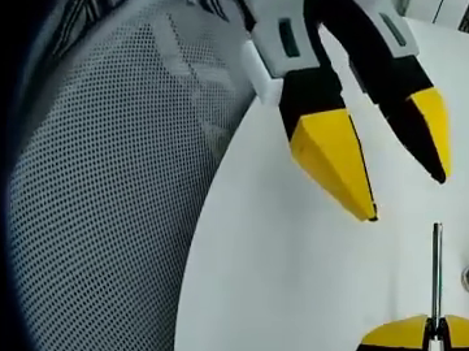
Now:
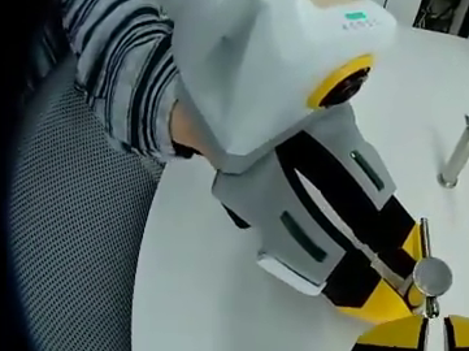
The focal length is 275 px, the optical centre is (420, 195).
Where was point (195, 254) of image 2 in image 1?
[272, 215]
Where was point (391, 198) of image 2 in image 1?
moved
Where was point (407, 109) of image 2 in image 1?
out of view
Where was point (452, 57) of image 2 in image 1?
out of view
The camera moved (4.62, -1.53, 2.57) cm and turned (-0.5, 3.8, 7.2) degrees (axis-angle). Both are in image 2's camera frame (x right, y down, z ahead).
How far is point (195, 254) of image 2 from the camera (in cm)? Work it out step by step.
In image 1: (272, 215)
Lens distortion: too large to triangulate
Depth by eye ≈ 14.5 cm
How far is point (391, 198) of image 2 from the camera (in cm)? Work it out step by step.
In image 1: it moved, so can't triangulate
Depth by eye ≈ 15.3 cm
